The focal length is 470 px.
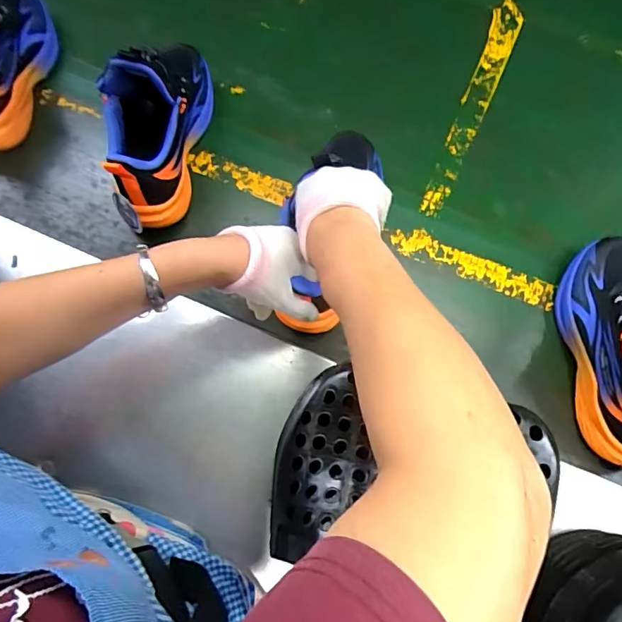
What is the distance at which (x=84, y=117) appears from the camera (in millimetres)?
613

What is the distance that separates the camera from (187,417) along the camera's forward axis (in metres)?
0.48

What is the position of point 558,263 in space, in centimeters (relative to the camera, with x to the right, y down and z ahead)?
(30.8, -5.9, 58.6)

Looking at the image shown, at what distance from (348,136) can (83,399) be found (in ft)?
1.33

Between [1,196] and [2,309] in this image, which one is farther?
[1,196]

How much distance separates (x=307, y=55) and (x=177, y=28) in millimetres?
205

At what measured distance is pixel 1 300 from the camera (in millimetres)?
354

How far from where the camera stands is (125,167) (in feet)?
1.49

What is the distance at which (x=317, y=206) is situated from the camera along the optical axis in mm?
378

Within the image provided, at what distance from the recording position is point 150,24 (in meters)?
0.70

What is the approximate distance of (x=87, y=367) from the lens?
481 millimetres

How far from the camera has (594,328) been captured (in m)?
0.49

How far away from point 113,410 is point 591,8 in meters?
0.99

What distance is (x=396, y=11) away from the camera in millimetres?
696

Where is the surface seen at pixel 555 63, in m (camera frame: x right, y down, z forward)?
(0.353, -0.357, 0.681)

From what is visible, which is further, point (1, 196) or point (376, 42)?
point (376, 42)

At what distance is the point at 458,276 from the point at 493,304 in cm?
5.1

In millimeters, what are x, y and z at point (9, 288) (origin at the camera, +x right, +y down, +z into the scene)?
(-230, -18, 358)

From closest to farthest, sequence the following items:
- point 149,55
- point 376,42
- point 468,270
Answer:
1. point 149,55
2. point 468,270
3. point 376,42

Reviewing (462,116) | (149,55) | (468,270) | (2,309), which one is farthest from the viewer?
(462,116)

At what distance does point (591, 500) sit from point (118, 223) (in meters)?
0.60

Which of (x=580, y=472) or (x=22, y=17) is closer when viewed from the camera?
(x=580, y=472)

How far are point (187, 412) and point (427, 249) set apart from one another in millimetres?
331
